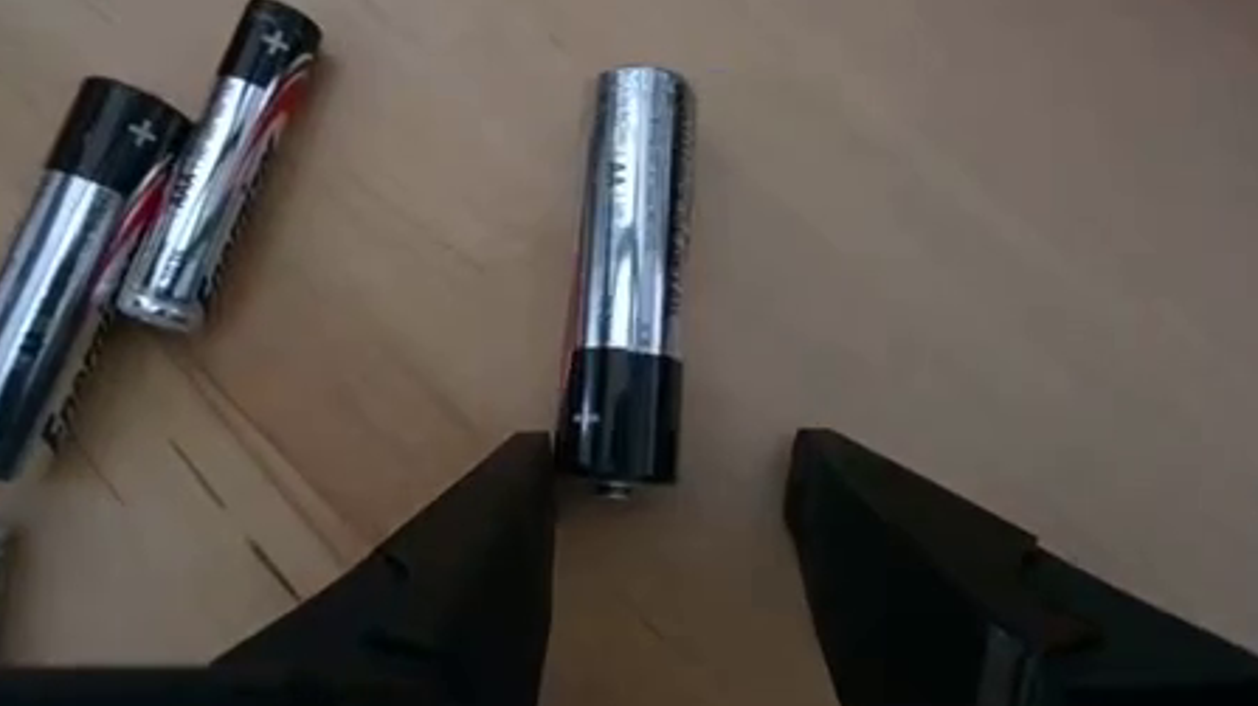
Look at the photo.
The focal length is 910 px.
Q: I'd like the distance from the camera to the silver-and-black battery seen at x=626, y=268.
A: 10.5 centimetres
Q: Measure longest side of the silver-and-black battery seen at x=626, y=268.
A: 5.1 centimetres
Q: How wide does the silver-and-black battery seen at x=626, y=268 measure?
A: 1.1 centimetres
